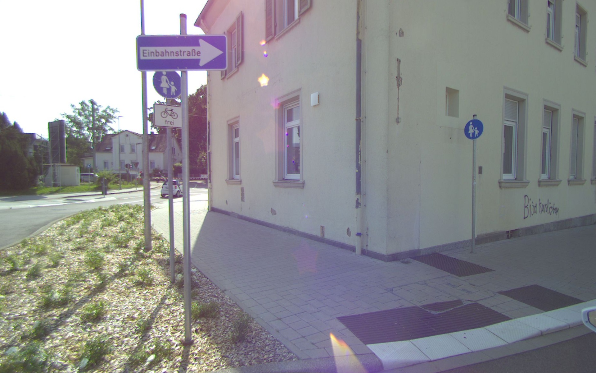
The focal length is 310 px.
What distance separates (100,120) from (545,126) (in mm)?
83242

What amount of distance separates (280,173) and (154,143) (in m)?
64.3

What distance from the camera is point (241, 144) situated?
439 inches

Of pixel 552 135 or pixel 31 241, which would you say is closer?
pixel 31 241

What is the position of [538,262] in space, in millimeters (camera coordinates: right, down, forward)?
(4409, 1308, 5663)

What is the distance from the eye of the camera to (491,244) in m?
7.05

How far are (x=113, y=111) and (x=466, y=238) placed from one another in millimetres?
85944

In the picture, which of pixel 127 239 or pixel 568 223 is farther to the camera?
pixel 568 223

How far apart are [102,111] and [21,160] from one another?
2028 inches

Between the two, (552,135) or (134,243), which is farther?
(552,135)

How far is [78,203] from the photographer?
63.0 feet

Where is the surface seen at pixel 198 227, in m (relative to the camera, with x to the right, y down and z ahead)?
(-3.25, 1.17, 9.73)

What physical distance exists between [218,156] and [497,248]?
10547 mm

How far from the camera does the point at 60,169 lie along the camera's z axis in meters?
33.7

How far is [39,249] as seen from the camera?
226 inches

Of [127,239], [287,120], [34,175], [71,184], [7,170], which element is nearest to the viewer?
[127,239]

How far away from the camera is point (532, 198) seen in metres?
9.16

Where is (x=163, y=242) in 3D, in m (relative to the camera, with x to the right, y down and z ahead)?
(-3.21, 1.21, 7.18)

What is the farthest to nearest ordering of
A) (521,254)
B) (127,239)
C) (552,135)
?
(552,135), (127,239), (521,254)

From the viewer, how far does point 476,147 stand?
7.08 metres

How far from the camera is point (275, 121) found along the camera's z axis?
898 cm

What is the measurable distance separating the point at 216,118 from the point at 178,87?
11.2 metres

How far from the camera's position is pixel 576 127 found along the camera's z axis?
11.2 meters
